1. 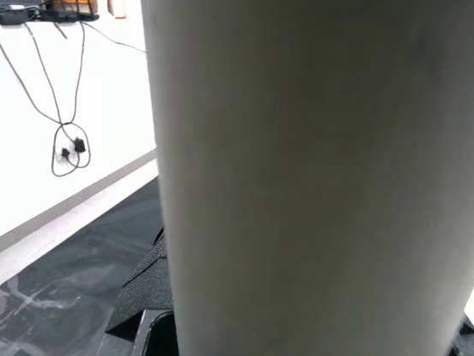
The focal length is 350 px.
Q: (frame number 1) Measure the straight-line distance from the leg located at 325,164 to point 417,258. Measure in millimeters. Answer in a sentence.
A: It comes to 20 millimetres.
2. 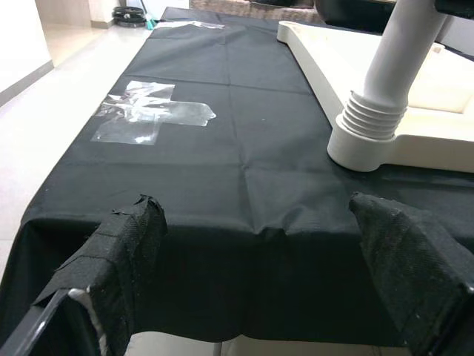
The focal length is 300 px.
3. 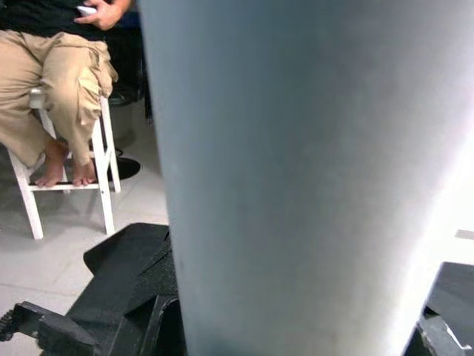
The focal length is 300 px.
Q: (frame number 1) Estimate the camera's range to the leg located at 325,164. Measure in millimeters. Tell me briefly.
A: Approximately 46 millimetres.
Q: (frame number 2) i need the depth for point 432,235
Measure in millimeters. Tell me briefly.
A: Somewhere near 71 millimetres.
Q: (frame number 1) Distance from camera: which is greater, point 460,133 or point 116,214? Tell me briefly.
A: Farther: point 116,214
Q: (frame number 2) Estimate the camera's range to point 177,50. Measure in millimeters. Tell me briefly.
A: Maybe 509 millimetres.
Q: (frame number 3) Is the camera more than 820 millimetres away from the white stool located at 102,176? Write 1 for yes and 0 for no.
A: 1
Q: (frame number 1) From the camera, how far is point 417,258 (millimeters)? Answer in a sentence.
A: The depth is 50 millimetres.
